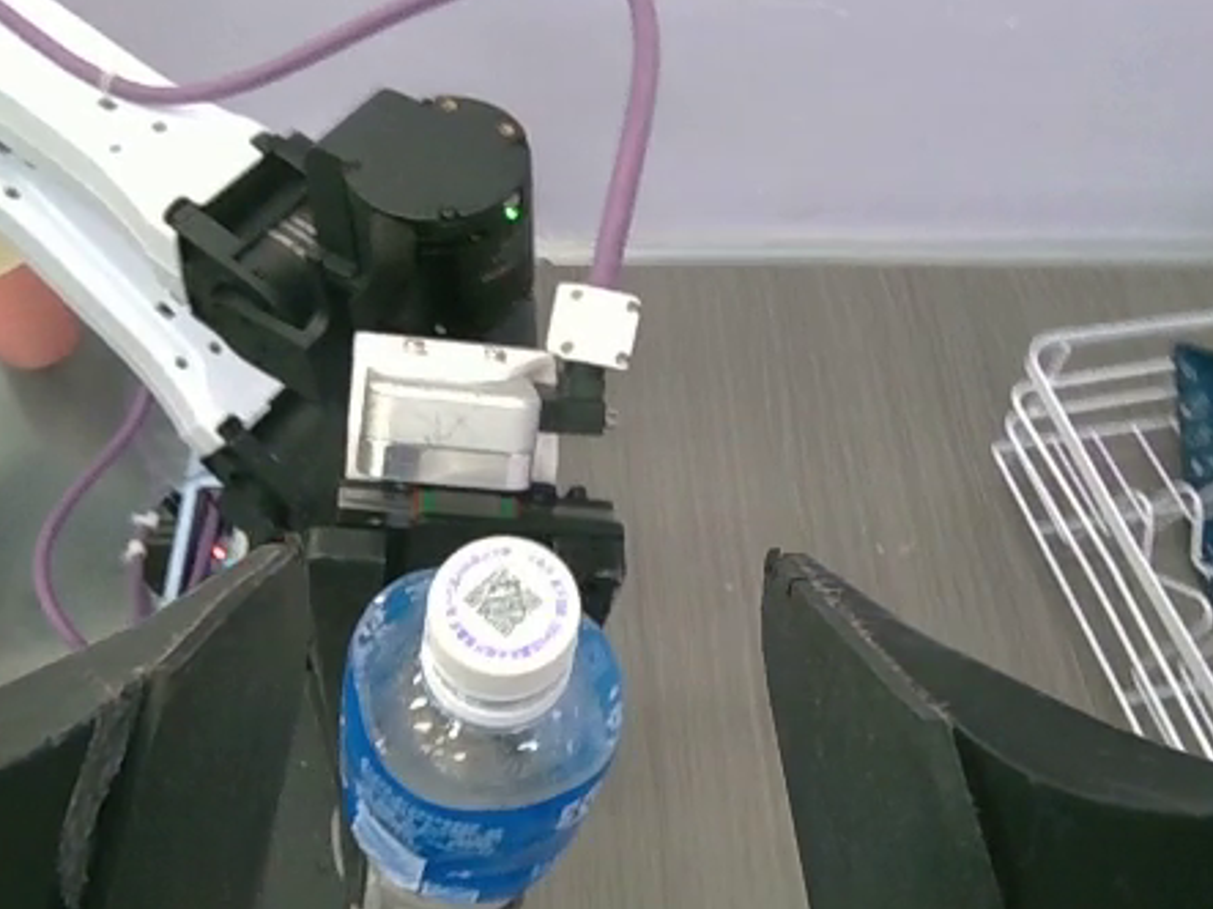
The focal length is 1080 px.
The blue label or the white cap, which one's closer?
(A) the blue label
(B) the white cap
B

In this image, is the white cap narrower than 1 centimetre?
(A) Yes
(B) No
B

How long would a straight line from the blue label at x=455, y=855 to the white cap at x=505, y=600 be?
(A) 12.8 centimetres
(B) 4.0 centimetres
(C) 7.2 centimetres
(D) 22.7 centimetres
C

